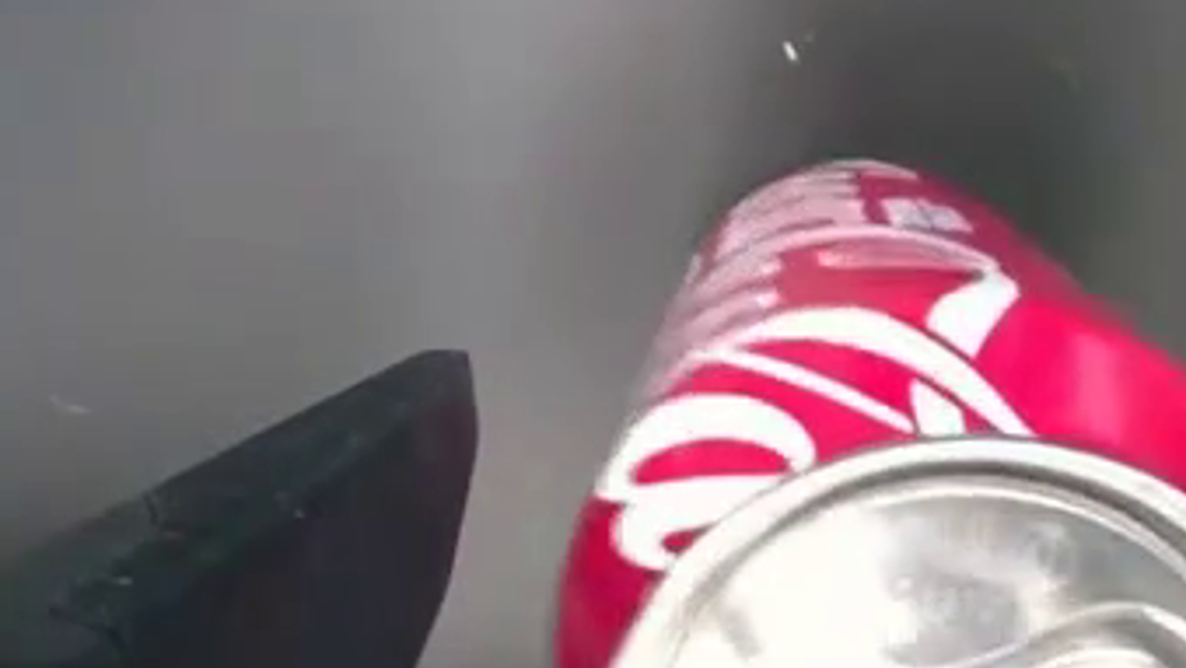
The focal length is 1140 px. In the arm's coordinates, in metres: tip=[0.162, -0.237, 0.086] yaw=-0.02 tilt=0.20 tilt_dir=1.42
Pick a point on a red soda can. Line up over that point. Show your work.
Red soda can: at (970, 620)
Going straight down, the gripper lands at: (863, 406)
Offset right in the picture ~ 0.004 m
Offset up in the picture ~ -0.004 m
Picture right, in the arm's axes = (cos(yaw), sin(yaw)) = (cos(-0.02), sin(-0.02)) = (1.000, -0.020)
Picture up, in the arm's axes = (-sin(yaw), cos(yaw)) = (0.020, 1.000)
Move = offset right * picture right + offset up * picture up = 0.004 * (1.000, -0.020) + (-0.004) * (0.020, 1.000) = (0.004, -0.004) m
New position = tip + move = (0.162, -0.237) + (0.004, -0.004) = (0.166, -0.241) m
Length of the move = sqrt(0.004**2 + (-0.004)**2) = 0.006 m
Lined up already (within 0.02 m)? 0.006 < 0.02, so yes
